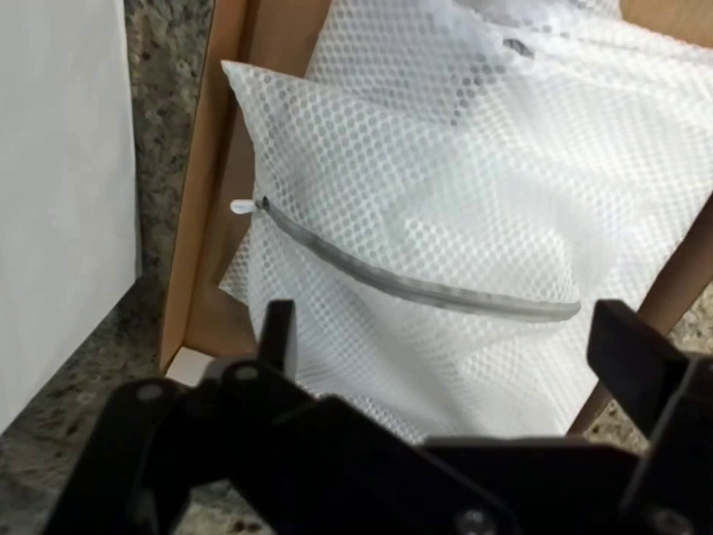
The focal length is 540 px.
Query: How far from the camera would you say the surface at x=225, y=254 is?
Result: ~41.2 cm
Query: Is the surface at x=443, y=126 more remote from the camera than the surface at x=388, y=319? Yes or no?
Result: no
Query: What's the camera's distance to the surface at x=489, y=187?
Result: ~28.3 cm
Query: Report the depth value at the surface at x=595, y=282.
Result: ~34.0 cm
